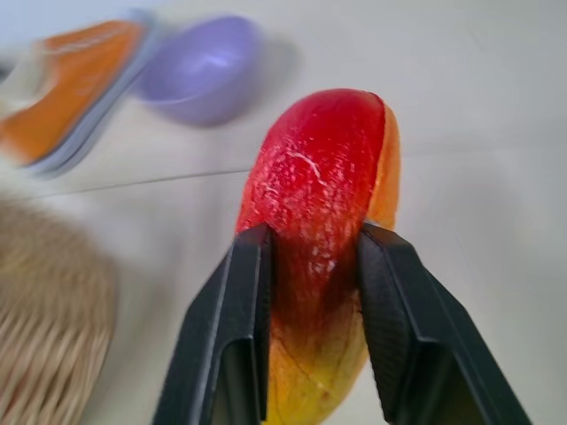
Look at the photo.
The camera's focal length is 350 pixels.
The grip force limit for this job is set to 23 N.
1. Please tell me whether the mango near (322, 239) or point (41, 143) is farther from the camera.
point (41, 143)
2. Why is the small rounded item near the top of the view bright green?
It isn't green; the small rounded item near the top is purple.
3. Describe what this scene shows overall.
A dark two-fingered gripper is around a shiny red and yellow fruit-like object above a pale surface. In the blurry background there is a purple bowl-like item, something orange with a grey-blue edge, and a woven tan item at the left.
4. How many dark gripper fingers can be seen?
Two dark gripper fingers can be seen.
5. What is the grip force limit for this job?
23 N
6. Which is closer to the camera if you compare point (345, 145) and point (227, 320)?
point (227, 320)
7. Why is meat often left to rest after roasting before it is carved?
Resting helps the meat hold on to its juices when it is cut.
